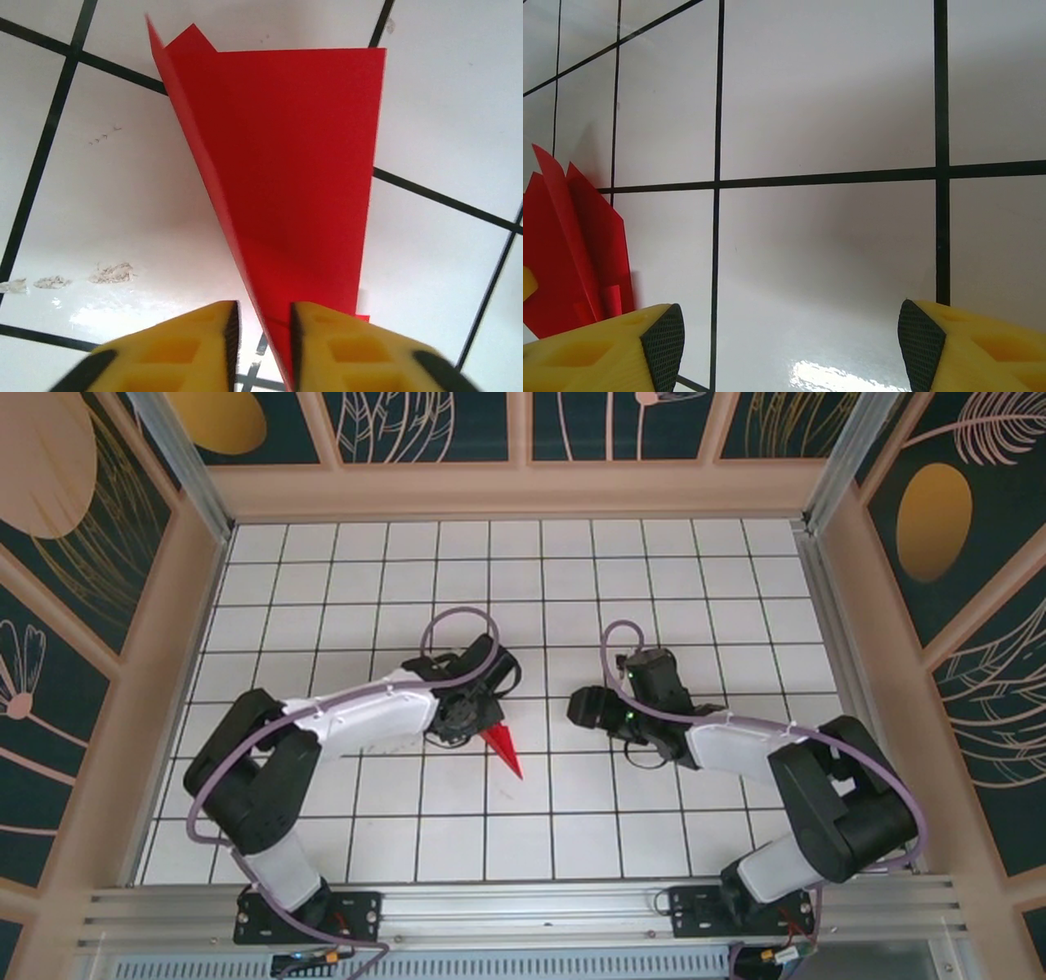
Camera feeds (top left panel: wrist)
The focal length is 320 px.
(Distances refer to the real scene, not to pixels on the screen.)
**Question:** What is the Euclidean distance between point column 272, row 273 and point column 475, row 104? A rough figure will do.
**Answer:** 11 cm

**Question:** Estimate how far from the lens the paper plane at column 286, row 164 is. A rough figure will do.
**Answer:** 12 cm

**Question:** how far away is point column 86, row 92 from the camera in this shot
A rough figure will do.
**Answer:** 11 cm

